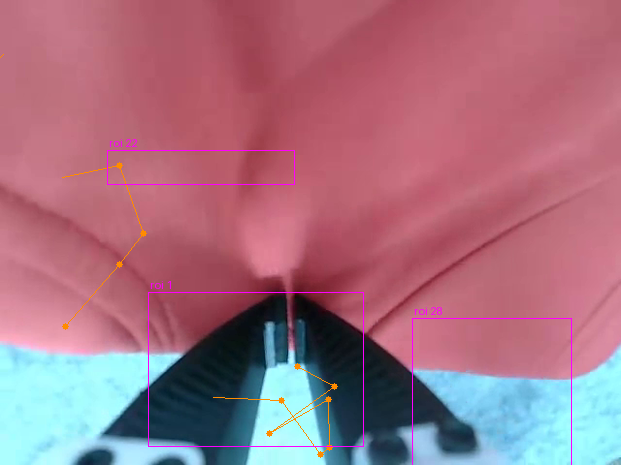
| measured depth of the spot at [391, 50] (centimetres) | 9.4 |
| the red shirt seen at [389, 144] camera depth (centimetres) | 10.6 |
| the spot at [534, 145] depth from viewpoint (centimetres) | 11.2 |
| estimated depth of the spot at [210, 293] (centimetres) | 11.8 |
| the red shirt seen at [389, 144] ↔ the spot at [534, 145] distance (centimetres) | 3.8 |
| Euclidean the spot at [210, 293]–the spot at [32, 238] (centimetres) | 4.3 |
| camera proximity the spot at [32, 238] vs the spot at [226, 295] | spot at [32, 238] |
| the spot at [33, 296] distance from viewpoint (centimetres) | 10.2 |
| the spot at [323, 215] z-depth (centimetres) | 11.3 |
